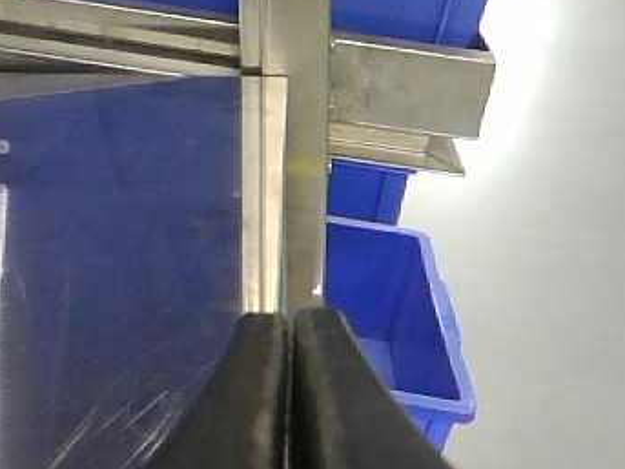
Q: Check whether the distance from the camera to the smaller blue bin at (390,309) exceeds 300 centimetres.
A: No
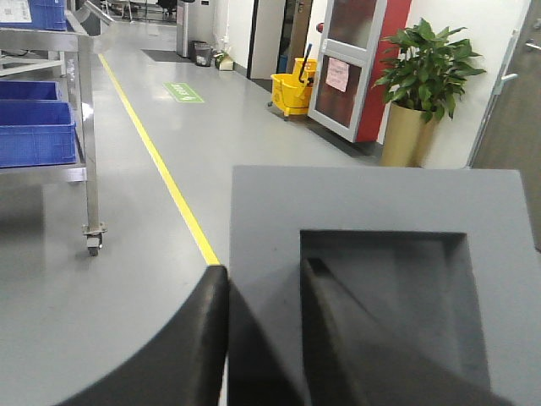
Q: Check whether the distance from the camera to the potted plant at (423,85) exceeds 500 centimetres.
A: No
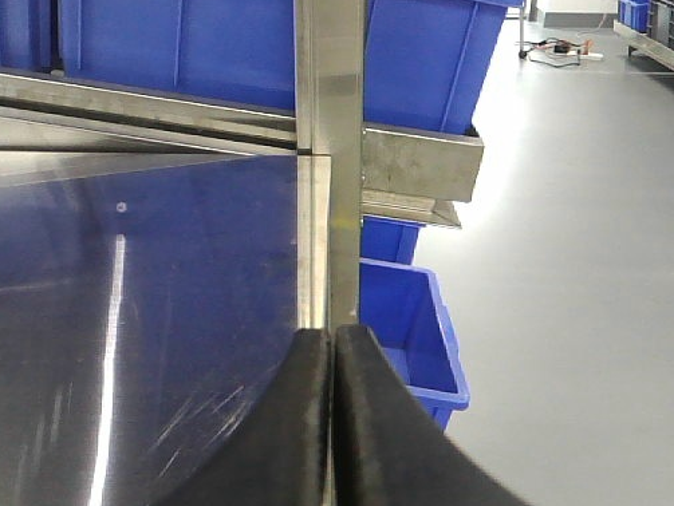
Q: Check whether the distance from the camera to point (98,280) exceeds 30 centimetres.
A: Yes
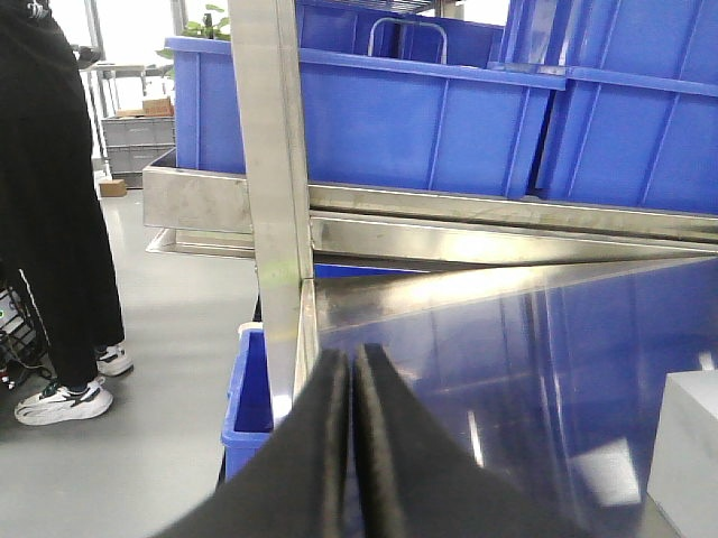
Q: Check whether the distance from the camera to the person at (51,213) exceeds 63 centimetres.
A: Yes
